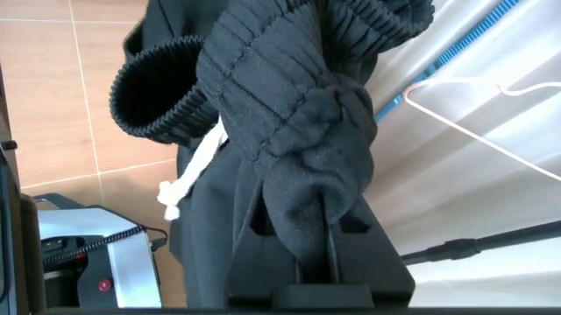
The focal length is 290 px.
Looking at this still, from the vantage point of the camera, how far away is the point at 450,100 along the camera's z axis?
67.9 centimetres

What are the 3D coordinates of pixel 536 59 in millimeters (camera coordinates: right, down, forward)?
(495, -188, 532)

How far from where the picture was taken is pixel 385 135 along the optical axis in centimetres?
85.1

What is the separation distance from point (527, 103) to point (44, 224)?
115.5 cm

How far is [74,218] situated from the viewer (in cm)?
76.8

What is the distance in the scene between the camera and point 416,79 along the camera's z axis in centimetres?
73.0

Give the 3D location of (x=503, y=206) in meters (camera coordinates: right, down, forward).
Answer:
(0.500, 0.109, 0.615)

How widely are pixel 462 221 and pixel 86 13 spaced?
1799 mm

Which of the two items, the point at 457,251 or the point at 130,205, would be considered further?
the point at 130,205

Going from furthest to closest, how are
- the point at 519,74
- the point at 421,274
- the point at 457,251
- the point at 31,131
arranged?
1. the point at 31,131
2. the point at 421,274
3. the point at 519,74
4. the point at 457,251

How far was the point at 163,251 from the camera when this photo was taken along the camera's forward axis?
3.397 feet

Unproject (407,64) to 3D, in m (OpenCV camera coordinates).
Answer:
(0.340, -0.246, 0.736)

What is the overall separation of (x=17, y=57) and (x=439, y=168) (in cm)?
160.6

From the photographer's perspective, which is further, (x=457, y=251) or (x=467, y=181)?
(x=467, y=181)

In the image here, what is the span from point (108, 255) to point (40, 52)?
101.0 centimetres

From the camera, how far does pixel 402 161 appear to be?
2.783ft

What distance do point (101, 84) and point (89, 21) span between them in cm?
39.4

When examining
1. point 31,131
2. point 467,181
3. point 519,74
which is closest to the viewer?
point 519,74

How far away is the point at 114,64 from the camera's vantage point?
1311mm

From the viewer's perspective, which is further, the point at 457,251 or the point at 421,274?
the point at 421,274

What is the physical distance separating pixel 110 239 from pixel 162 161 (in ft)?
1.548

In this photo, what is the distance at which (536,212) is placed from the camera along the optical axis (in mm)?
556

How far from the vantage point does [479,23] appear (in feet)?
1.910
